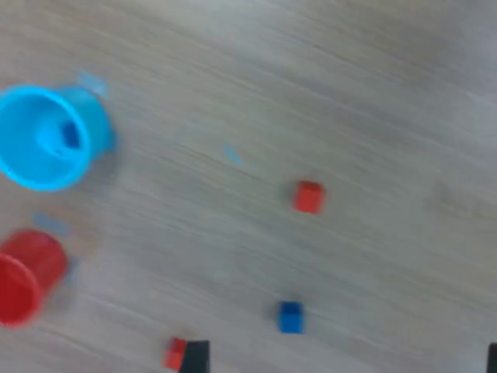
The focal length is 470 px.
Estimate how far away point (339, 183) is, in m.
0.495
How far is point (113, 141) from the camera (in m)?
0.508
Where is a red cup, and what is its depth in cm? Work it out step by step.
Location: (33, 258)
Edges: (34, 230), (34, 314)
Size in pixels = 314 - 230 = 84 px
Real size: about 9.7 cm
Distance = focal length * real size / size in pixels = 470 * 9.7 / 84 = 54.3 cm
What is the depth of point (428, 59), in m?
0.443
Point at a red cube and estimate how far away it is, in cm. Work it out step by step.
Location: (309, 196)
Edges: (295, 194), (323, 200)
Size in pixels = sqrt((323 - 295)^2 + (200 - 194)^2) = 29 px
Real size: about 2.9 cm
Distance = focal length * real size / size in pixels = 470 * 2.9 / 29 = 47.0 cm
